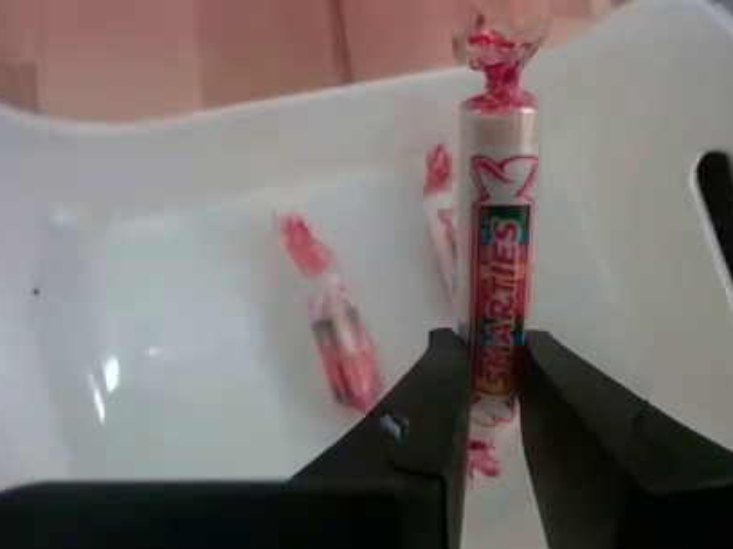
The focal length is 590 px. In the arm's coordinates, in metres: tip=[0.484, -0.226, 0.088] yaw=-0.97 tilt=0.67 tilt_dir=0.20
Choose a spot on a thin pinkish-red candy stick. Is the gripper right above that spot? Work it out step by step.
Thin pinkish-red candy stick: at (497, 213)
Going straight down, the gripper lands at: (505, 363)
Offset right in the image ≈ -0.010 m
Offset up in the image ≈ 0.021 m
Image right, in the arm's axes = (cos(yaw), sin(yaw)) = (cos(-0.97), sin(-0.97)) = (0.565, -0.825)
Image up, in the arm's axes = (-sin(yaw), cos(yaw)) = (0.825, 0.565)
Move = offset right · image right + offset up · image up = -0.010 · (0.565, -0.825) + 0.021 · (0.825, 0.565) = (0.012, 0.020) m
Target = tip + move = (0.484, -0.226) + (0.012, 0.020) = (0.496, -0.206) m
Distance to move = √(0.012² + 0.020²) = 0.023 m
Lined up (within 0.02 m)? 0.023 ≥ 0.02, so no
